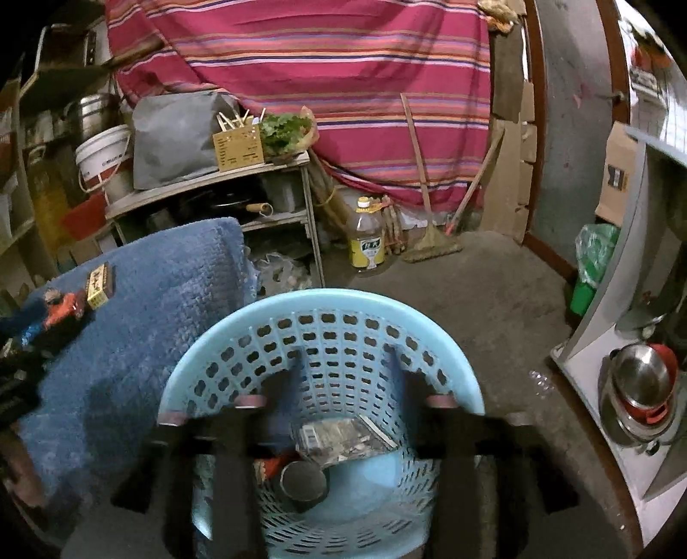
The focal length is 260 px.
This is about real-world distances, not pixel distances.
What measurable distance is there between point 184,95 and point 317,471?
1.049 m

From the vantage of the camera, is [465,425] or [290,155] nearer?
[465,425]

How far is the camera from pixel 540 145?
947 millimetres

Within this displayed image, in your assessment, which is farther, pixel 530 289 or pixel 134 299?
pixel 530 289

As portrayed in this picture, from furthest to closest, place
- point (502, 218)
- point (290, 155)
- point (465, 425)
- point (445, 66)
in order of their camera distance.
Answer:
1. point (502, 218)
2. point (445, 66)
3. point (290, 155)
4. point (465, 425)

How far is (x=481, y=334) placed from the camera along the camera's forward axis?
2.770ft

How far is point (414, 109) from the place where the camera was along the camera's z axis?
1049mm

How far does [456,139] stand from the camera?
3.711 feet

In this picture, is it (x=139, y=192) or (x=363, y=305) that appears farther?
(x=139, y=192)

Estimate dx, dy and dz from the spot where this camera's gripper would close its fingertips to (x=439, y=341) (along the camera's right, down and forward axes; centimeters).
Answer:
(7.9, 1.4, 8.0)

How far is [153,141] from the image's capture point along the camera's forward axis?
0.648 metres

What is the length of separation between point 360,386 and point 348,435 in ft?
0.246

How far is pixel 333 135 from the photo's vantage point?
106.1 centimetres

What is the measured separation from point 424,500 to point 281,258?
0.974 meters

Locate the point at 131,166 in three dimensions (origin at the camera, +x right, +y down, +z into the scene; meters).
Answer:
(-0.931, -0.502, 0.785)

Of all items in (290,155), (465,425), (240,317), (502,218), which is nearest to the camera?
(465,425)

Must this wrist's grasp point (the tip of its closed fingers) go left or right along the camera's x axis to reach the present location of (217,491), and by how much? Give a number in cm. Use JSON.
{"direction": "left", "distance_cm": 3.1}

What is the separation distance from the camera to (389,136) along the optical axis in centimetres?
110.6

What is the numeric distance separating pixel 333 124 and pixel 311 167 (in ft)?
0.891

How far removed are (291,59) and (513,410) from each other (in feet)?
4.924

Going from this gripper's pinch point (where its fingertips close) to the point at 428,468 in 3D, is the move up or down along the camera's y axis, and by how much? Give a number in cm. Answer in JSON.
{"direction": "down", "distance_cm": 13.4}

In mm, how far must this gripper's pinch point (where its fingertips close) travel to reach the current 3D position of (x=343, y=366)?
193

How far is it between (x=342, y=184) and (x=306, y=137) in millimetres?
357

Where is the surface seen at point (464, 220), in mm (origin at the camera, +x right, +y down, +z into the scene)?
(687, -353, 1380)

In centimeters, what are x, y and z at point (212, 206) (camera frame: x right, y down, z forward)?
(-44.2, -25.2, 78.1)

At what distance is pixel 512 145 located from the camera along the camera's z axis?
1.116m

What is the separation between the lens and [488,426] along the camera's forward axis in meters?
0.064
